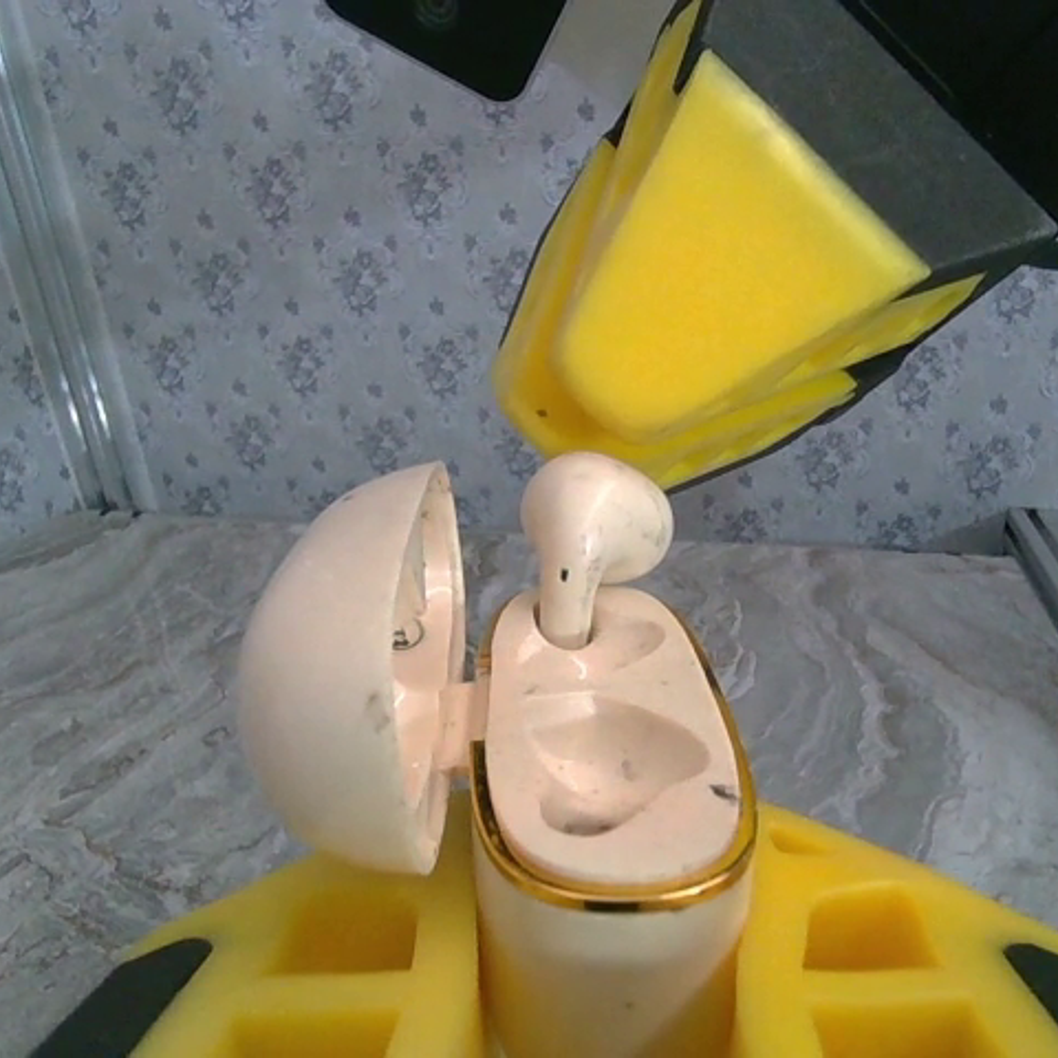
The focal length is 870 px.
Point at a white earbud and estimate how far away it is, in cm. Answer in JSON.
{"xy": [596, 523], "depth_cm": 8.3}
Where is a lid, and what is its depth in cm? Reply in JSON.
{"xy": [355, 633], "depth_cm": 7.1}
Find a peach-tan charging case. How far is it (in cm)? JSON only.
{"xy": [602, 759], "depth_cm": 7.7}
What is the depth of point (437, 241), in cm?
61.0
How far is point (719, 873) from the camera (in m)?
0.065
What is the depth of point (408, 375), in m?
0.660
